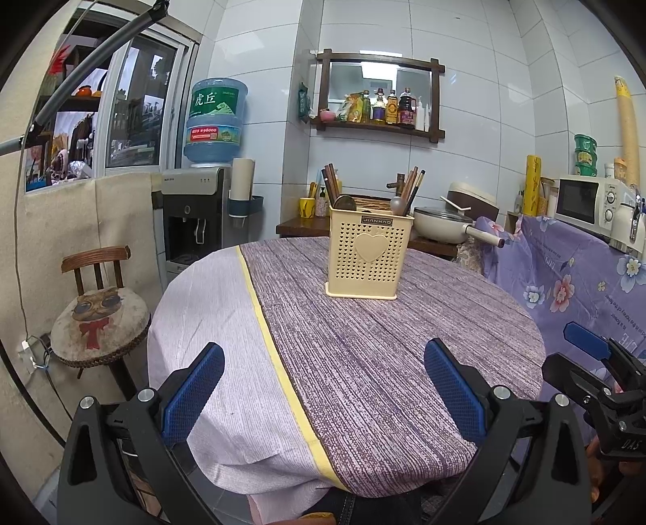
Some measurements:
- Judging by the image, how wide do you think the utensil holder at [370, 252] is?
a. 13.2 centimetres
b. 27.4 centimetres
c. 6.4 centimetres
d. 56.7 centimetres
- a
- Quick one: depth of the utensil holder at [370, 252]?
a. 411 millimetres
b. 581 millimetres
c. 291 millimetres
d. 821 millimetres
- a
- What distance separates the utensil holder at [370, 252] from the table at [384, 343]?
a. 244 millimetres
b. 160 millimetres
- b
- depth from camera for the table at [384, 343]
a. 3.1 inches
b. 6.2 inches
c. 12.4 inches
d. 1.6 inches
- c
